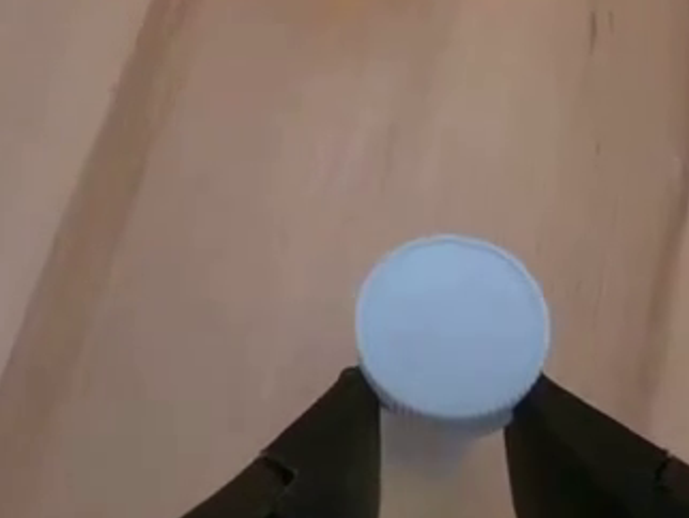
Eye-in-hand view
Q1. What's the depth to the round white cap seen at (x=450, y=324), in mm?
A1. About 91 millimeters

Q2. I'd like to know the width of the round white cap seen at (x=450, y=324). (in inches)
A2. About 1.0 inches

